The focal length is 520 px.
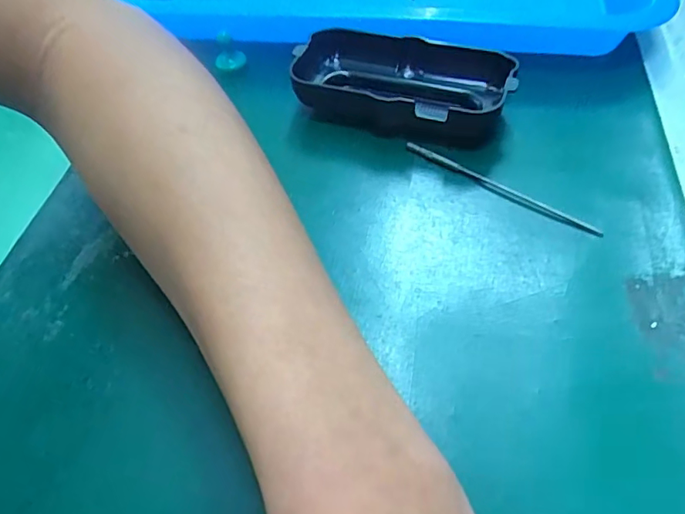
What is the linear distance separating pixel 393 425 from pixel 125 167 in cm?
13.3

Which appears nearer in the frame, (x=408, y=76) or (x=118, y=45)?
(x=118, y=45)

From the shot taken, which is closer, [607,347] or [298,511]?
[298,511]

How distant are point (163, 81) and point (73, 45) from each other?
4.0 cm

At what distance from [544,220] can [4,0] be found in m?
0.236

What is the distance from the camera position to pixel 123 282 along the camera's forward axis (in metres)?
0.226

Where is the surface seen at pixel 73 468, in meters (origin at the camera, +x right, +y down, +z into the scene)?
(-0.092, 0.072, 0.179)

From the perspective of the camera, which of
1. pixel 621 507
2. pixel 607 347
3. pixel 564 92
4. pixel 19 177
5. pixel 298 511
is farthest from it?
pixel 19 177

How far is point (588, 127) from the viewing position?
263mm

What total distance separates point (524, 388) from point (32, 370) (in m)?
0.185

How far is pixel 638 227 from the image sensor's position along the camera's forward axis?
0.715ft

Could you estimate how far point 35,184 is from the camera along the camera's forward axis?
160.3 centimetres

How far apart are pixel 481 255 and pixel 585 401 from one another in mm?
69

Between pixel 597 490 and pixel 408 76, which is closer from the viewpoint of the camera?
pixel 597 490

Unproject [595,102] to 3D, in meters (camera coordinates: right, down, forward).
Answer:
(0.134, -0.082, 0.278)

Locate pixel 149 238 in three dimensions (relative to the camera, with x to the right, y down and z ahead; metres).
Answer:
(-0.071, -0.007, 0.193)

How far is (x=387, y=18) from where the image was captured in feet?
0.930

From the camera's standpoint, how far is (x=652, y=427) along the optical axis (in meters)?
0.171

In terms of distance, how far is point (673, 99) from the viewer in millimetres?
281

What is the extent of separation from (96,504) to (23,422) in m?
0.044

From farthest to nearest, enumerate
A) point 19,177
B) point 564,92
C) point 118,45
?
point 19,177 → point 564,92 → point 118,45

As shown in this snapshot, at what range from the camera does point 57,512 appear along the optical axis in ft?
0.561

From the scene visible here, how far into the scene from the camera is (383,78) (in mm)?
289
